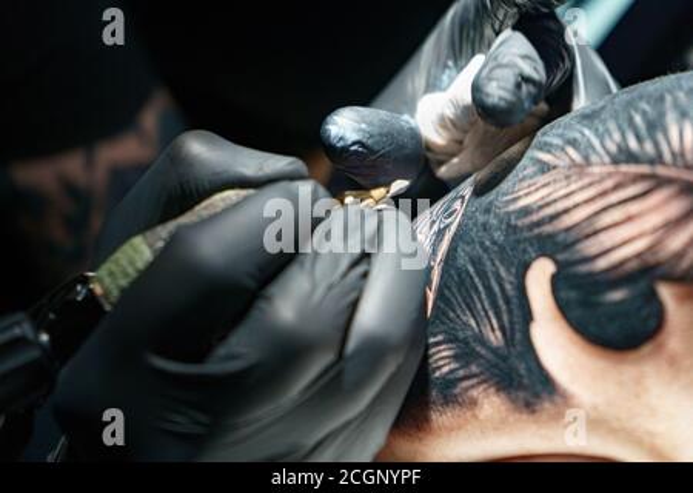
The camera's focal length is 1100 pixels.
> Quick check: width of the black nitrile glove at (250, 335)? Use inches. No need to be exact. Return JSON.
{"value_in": 4}
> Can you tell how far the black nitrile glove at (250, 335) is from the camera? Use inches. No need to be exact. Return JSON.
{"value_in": 12}
